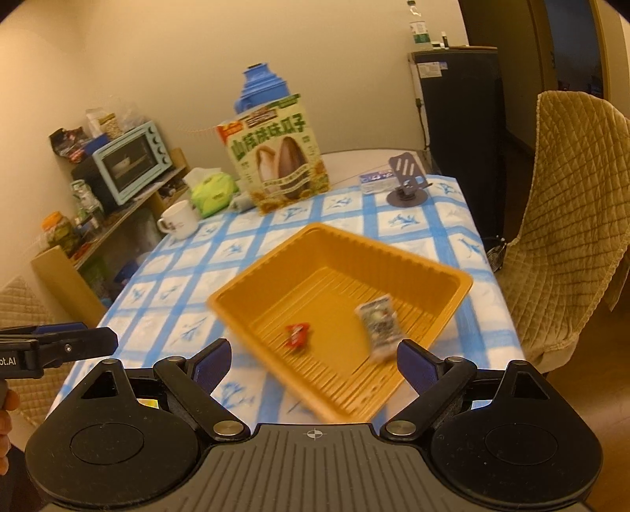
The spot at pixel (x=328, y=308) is 0 cm above the table.
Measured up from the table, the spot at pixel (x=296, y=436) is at 23 cm.
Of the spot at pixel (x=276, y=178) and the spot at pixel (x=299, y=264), the spot at pixel (x=276, y=178) is higher.
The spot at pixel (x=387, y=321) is 2 cm above the table.
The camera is 29 cm above the table.
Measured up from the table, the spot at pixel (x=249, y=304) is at 3 cm.
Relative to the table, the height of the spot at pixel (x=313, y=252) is 3 cm.
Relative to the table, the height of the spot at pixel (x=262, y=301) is 2 cm.
